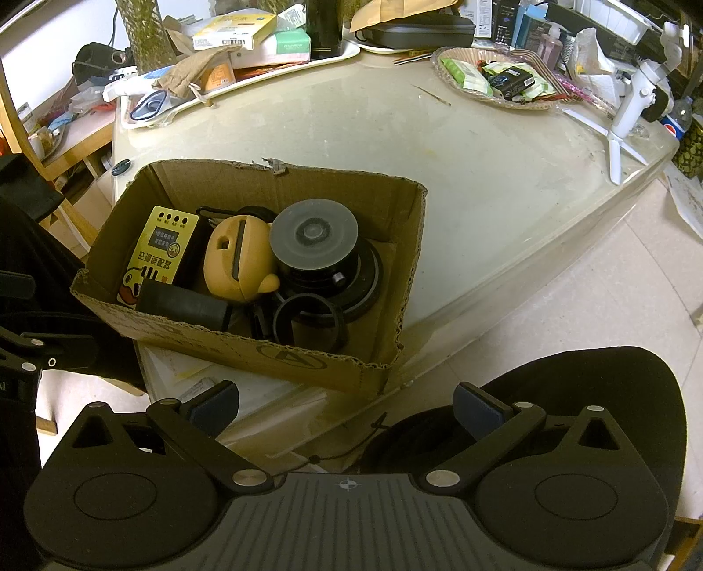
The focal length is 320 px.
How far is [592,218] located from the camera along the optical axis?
0.33m

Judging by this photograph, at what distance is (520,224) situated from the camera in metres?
0.30

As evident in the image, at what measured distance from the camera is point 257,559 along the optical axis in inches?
1.41

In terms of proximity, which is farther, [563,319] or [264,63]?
[563,319]

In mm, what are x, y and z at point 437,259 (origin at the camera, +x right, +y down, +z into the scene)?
(79, -40, 279)

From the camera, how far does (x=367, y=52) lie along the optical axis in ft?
1.62

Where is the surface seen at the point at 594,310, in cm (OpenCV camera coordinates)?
(69.8, 1.5, 74.0)

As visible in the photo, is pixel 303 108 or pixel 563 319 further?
pixel 563 319

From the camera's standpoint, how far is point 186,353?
22.3 cm

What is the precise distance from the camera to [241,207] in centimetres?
26.5

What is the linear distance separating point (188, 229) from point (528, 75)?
1.750ft

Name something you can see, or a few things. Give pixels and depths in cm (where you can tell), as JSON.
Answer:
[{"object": "grey disc lid", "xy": [313, 239], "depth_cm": 20.6}, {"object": "white tripod", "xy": [624, 128]}, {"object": "tan duck-shaped case", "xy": [237, 259], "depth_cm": 21.4}, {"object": "black ring", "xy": [307, 318]}, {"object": "cardboard box", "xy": [307, 362], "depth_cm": 16.7}, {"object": "white tray", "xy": [280, 72], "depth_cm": 41.6}]

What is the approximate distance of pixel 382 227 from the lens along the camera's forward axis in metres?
0.26

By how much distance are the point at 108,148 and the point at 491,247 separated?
3.063 ft

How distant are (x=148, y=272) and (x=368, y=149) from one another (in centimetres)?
26.5

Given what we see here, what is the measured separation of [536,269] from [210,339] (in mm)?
302

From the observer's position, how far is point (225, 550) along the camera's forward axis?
3.6 centimetres

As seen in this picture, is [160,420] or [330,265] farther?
[330,265]
